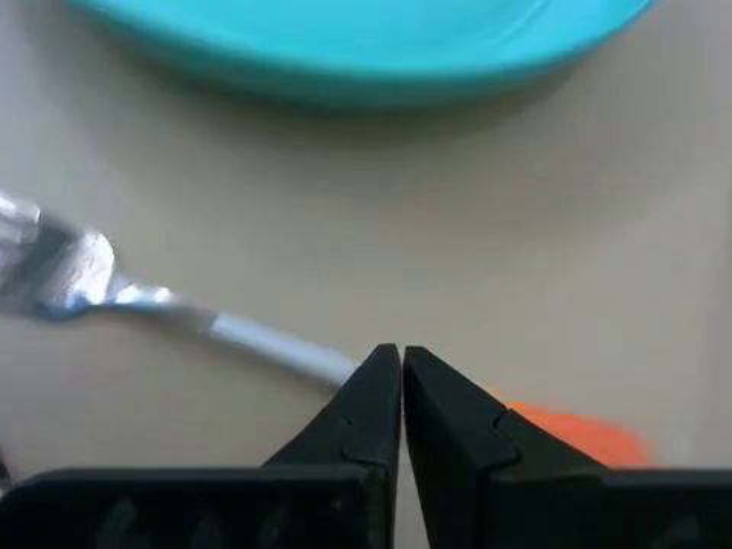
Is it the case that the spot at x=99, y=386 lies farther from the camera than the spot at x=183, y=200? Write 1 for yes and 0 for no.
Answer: 0
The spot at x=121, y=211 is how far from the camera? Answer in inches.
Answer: 5
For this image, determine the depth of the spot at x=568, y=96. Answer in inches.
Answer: 7
